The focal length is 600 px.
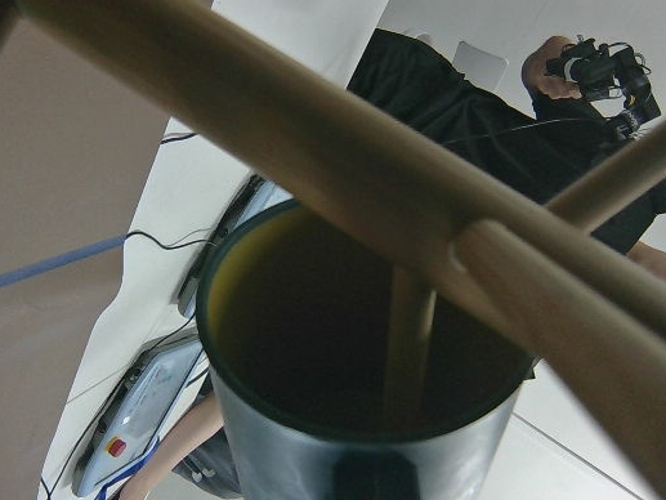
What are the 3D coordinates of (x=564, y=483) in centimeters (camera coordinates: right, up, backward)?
(94.7, -95.7, -245.2)

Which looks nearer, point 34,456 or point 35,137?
point 35,137

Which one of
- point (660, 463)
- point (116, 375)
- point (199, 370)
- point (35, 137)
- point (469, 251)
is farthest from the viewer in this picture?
point (199, 370)

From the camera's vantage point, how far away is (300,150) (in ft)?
0.398

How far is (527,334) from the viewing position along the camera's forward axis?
0.088 meters

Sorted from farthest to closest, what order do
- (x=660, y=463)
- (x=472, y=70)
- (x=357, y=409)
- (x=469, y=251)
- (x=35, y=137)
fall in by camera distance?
(x=472, y=70)
(x=35, y=137)
(x=357, y=409)
(x=469, y=251)
(x=660, y=463)

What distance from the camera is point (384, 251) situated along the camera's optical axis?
125 mm

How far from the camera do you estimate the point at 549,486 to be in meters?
2.481

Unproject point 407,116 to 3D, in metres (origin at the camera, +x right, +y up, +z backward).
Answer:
(0.167, 0.299, -1.349)

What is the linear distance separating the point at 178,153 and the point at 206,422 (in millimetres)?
894

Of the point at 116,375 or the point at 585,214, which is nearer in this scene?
the point at 585,214

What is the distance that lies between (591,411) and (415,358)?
0.065 metres

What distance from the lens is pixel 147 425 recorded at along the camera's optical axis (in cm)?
110.3

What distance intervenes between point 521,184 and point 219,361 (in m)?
1.276

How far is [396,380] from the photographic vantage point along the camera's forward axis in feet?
0.457

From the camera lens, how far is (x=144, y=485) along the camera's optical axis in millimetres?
1318

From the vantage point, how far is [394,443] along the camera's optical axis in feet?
0.378

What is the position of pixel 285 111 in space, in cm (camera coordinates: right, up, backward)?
(-1.0, 2.8, -12.1)

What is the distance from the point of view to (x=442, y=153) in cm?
12.0

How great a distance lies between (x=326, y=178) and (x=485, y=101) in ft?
4.461

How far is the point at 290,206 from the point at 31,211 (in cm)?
27.3

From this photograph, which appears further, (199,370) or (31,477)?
(199,370)

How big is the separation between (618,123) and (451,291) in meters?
0.953
